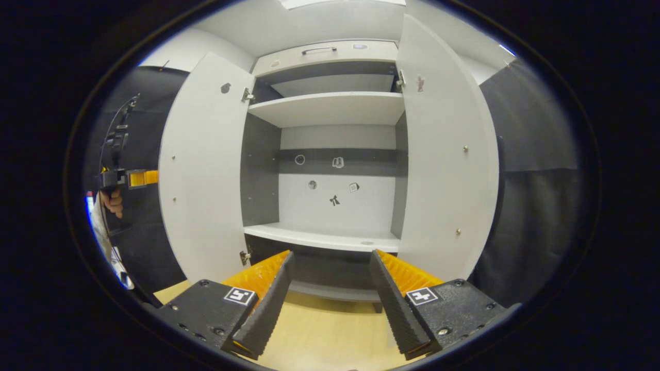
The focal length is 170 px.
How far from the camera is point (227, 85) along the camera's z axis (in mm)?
329

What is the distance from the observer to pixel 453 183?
14.9 cm

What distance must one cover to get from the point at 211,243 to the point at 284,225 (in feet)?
1.101

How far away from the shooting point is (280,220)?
72.8 cm

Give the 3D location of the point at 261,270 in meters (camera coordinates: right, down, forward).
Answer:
(-0.054, 0.072, 0.106)

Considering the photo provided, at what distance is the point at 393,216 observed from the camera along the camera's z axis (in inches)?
24.02

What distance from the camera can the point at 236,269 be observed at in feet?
1.460

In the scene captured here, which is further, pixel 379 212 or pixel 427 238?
pixel 379 212

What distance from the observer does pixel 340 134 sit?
0.625 metres

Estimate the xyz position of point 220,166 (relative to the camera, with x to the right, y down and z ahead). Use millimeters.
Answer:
(-318, -75, 398)

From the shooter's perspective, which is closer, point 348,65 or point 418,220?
point 418,220

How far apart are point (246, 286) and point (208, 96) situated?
50.2 cm

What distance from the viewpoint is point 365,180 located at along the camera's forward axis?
630 mm

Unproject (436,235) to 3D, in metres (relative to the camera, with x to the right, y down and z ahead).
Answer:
(0.142, 0.070, 0.180)

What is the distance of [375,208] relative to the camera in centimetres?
63.6

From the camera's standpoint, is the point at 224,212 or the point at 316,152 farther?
the point at 316,152

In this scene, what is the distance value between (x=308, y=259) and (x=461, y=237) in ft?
2.272

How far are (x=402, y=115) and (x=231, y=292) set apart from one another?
1.913ft

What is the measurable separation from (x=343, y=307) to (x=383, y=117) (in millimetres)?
873

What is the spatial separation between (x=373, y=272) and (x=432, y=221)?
0.440 ft

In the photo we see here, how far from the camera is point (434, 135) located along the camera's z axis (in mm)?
196

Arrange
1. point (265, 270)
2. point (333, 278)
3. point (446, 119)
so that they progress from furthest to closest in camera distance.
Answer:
1. point (333, 278)
2. point (446, 119)
3. point (265, 270)

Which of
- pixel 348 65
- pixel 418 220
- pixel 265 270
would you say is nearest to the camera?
pixel 265 270
